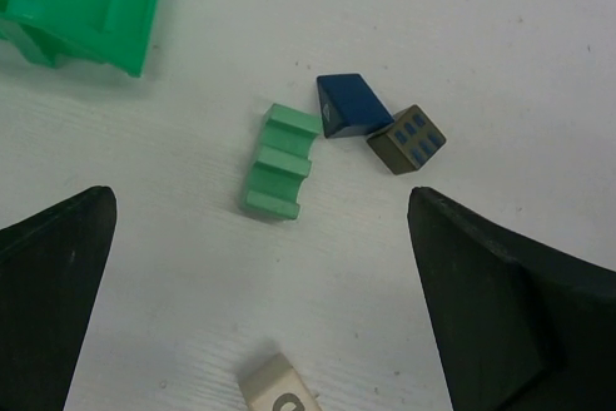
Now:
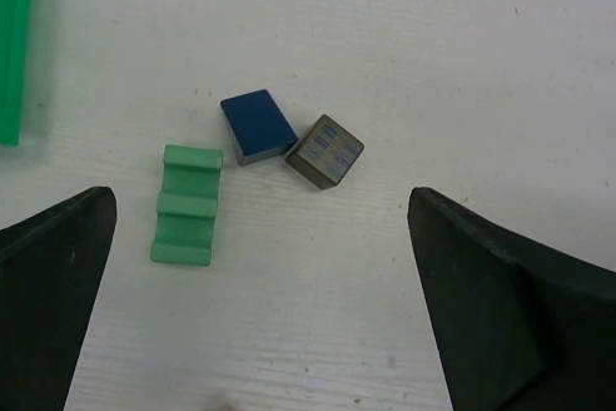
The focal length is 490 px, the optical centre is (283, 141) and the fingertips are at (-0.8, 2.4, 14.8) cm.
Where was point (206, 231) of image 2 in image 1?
[293, 190]
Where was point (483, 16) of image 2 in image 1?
[559, 48]
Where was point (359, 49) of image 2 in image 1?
[446, 55]
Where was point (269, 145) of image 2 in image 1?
[367, 121]
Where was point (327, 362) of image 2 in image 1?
[376, 332]
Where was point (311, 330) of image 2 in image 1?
[366, 300]
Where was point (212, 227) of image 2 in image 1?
[298, 187]
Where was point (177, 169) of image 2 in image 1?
[276, 128]
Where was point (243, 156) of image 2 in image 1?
[337, 127]
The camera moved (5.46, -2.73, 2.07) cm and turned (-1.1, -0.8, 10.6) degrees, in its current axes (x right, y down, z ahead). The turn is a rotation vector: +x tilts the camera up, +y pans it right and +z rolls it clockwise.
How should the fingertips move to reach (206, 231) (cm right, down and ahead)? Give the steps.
Match in image 1: (293, 190)
Lens distortion: small
With the camera's turn undone = (293, 190) rotated by (1.1, 0.8, -10.6) degrees = (308, 177)
Shift in x = 308 − 206 = 102 px
Pixels from centre = 308 − 283 = 25 px
Depth = (focal length × move right − pixels from centre × move ahead) / shift = (490 × 5.46 − 25 × 2.07) / 102 = (2675.4 − 51.75) / 102 = 2623.65 / 102 = 25.7 cm
Right of the camera = (x − centre x) × depth / focal length = (206 − 283) × 25.7 / 490 = -4.0 cm
Down from the camera = (y − centre y) × depth / focal length = (231 − 141) × 25.7 / 490 = 4.7 cm
Offset = (right, down, depth) − fingertips = (-4.0, 4.7, 25.7) − (-0.8, 2.4, 14.8) = (-3.2, 2.3, 10.9) cm
Between the fingers? no
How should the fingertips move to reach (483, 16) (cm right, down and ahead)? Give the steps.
Match in image 1: (559, 48)
Lens distortion: small
With the camera's turn undone = (559, 48) rotated by (1.1, 0.8, -10.6) degrees = (546, -13)
Shift in x = 546 − 483 = 63 px
Pixels from centre = 546 − 283 = 263 px
Depth = (focal length × move right − pixels from centre × move ahead) / shift = (490 × 5.46 − 263 × 2.07) / 63 = (2675.4 − 544.41) / 63 = 2130.99 / 63 = 33.8 cm
Right of the camera ≈ 14.0 cm
Down from the camera ≈ -8.6 cm
Offset = (right, down, depth) − fingertips = (14.0, -8.6, 33.8) − (-0.8, 2.4, 14.8) = (14.8, -11.0, 19.0) cm
Between the fingers? no
